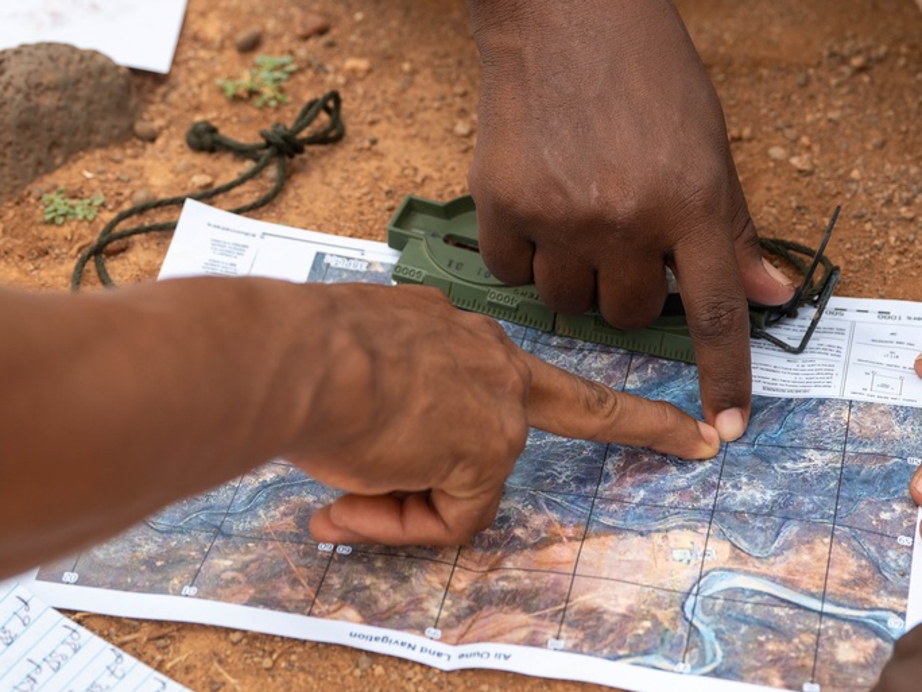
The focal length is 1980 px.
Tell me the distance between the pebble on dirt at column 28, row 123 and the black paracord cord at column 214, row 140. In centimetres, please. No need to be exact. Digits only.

7

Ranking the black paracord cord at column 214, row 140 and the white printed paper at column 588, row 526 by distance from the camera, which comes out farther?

black paracord cord

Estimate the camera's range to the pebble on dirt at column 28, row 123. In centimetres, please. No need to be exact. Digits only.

79

